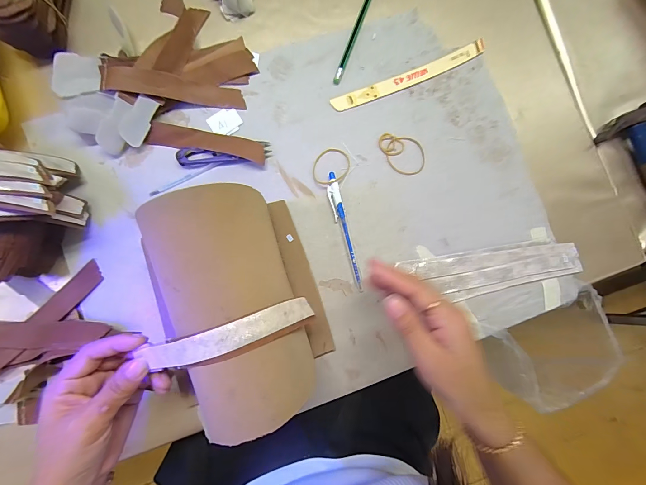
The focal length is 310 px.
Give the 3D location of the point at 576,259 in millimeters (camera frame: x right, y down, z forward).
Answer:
(300, 20, 364)

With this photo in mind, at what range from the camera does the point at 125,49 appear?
1.091 ft

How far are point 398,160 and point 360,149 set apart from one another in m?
0.047

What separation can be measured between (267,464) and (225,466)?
0.178 feet

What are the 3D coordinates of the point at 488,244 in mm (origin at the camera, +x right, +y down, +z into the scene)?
(196, 2, 364)

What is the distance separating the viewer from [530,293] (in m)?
0.361

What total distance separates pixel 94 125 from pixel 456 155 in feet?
1.320

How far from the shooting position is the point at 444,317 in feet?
0.810

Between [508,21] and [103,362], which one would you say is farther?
[508,21]

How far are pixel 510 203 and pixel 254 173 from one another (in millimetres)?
301

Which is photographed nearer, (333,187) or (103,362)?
(103,362)

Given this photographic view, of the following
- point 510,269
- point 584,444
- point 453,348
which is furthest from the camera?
point 584,444

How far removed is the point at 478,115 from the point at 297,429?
1.410ft

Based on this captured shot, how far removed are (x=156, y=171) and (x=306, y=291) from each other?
215mm

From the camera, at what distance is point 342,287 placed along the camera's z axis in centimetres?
35.1

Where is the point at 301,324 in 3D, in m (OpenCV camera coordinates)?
(-0.018, 0.067, 0.253)

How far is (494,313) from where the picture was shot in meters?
0.355

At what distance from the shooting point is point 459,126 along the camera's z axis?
37.4 cm

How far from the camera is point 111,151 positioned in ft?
1.101

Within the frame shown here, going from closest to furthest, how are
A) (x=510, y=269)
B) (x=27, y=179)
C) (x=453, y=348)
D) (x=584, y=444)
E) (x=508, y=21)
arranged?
1. (x=453, y=348)
2. (x=27, y=179)
3. (x=510, y=269)
4. (x=508, y=21)
5. (x=584, y=444)

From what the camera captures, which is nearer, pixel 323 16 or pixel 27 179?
pixel 27 179

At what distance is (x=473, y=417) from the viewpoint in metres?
0.245

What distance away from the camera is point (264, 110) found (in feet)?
1.172
